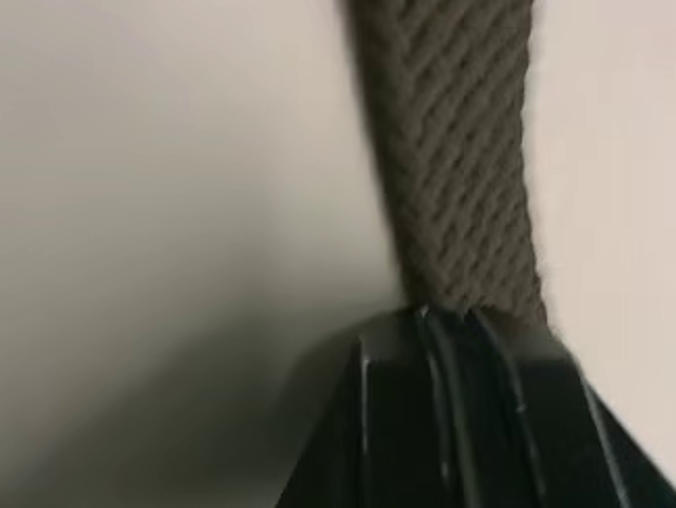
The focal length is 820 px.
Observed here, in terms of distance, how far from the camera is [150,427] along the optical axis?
0.07m

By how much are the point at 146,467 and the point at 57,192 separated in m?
0.03

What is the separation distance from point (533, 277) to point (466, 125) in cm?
2.5

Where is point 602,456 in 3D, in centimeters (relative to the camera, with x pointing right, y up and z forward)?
(2.1, -1.6, 6.2)

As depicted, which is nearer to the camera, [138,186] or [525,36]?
[138,186]

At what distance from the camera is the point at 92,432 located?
69mm

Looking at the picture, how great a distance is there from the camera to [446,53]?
0.09 m

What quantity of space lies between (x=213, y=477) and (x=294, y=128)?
3.5 centimetres

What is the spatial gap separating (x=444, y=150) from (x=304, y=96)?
0.061 ft

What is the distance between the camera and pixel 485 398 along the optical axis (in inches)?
2.67

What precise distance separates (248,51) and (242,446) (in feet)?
0.12

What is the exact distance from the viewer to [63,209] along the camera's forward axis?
67 mm

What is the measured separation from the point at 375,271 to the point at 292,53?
25mm

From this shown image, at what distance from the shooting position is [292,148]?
0.08 m

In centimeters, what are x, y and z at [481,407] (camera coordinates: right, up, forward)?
(1.2, -1.3, 6.7)

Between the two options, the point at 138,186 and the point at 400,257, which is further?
the point at 400,257

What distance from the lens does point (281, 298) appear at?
8.3 cm

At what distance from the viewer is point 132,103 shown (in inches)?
2.77

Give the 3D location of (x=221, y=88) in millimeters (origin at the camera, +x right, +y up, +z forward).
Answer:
(-10, 15, 76)

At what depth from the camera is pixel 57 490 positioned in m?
0.07
